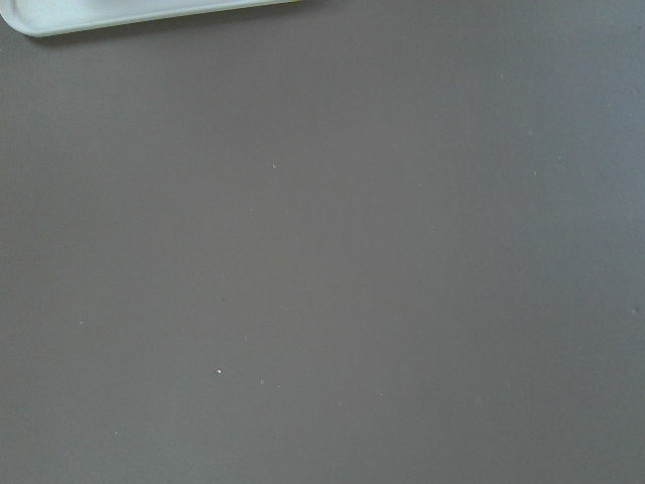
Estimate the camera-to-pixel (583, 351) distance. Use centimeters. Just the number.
39.5
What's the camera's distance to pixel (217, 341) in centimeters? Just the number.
39.9
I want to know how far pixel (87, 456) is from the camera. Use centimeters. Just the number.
39.7
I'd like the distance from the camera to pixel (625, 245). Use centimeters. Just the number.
39.8
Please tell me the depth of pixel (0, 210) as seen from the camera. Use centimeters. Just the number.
40.3
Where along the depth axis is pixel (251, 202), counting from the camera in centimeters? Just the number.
40.2
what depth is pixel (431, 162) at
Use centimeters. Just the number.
40.1
